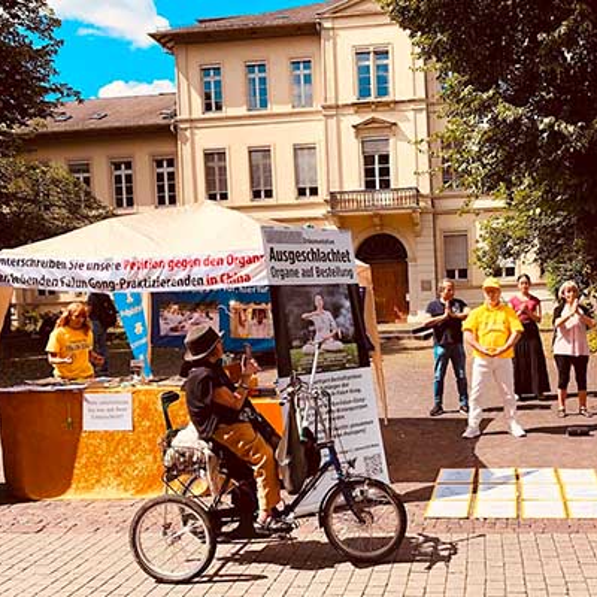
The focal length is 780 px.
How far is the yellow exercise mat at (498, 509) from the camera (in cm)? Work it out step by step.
Endpoints: (473, 509), (517, 509)
Physical span ≈ 36.9 cm
Apparent span = 517 - 473 = 44 px
Depth = focal length * physical span / apparent span = 780 * 36.9 / 44 = 654.1 cm
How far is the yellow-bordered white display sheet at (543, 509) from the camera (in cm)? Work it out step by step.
Endpoints: (520, 510), (565, 510)
Physical span ≈ 37.2 cm
Apparent span = 565 - 520 = 45 px
Depth = focal length * physical span / apparent span = 780 * 37.2 / 45 = 644.8 cm
